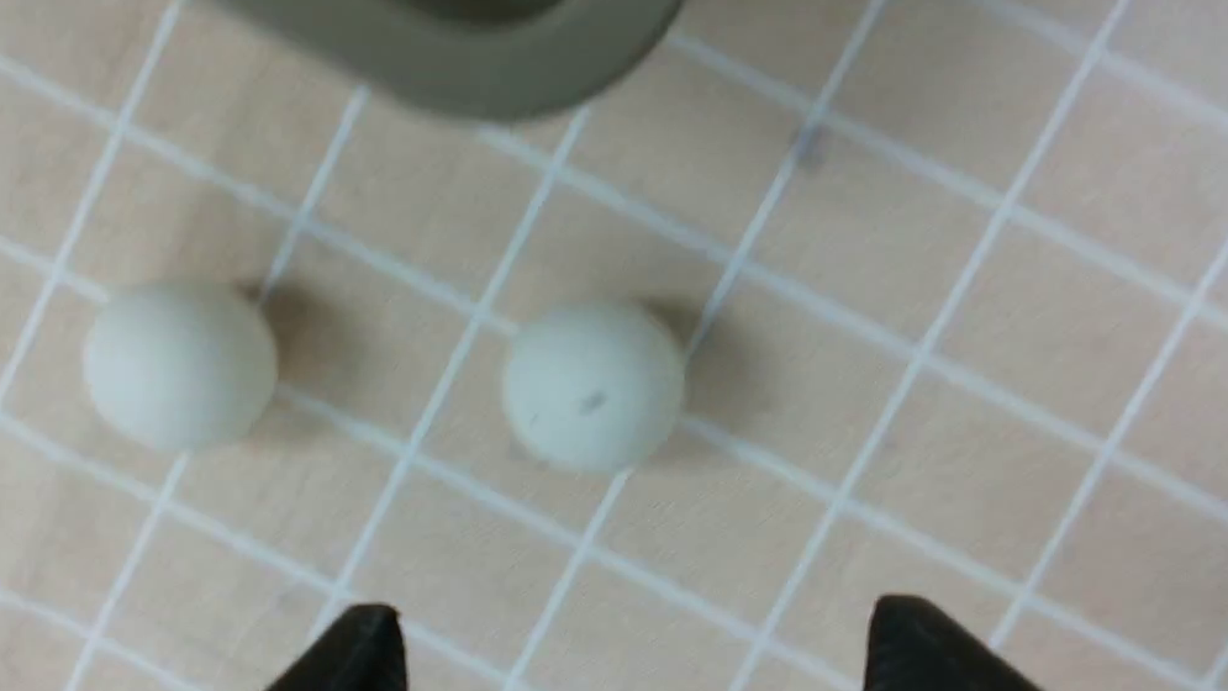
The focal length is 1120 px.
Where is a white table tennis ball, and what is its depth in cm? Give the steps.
Pixel: (182, 354)
Edge pixels: (180, 281), (180, 449)
Size in the image = 449 - 281 = 168 px
Physical size ≈ 3.6 cm
Depth = focal length * physical size / size in the image = 1120 * 3.6 / 168 = 24.0 cm
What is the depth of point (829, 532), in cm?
26.4
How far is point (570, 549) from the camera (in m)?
0.269
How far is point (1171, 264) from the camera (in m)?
0.255
